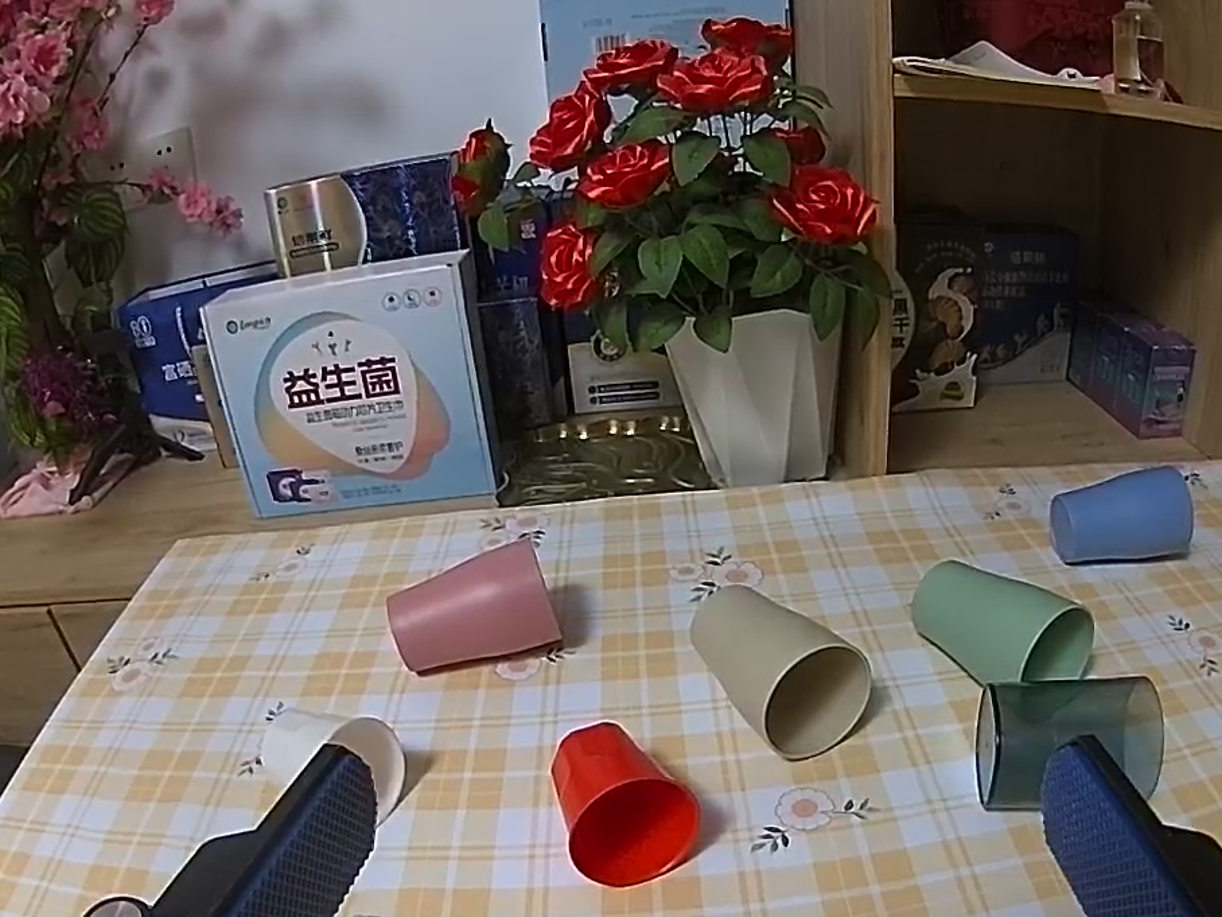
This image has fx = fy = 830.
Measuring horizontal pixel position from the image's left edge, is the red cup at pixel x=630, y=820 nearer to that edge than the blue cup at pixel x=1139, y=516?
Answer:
Yes.
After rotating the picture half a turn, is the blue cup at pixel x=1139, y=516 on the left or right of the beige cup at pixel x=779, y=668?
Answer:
Left.
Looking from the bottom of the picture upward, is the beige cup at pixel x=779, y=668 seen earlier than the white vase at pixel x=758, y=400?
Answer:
Yes.
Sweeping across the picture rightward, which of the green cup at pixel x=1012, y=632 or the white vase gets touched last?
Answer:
The green cup.
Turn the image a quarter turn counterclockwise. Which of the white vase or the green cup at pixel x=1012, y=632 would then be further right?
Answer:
The green cup.
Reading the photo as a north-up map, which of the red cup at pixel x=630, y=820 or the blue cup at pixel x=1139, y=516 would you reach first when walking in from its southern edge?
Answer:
The red cup.
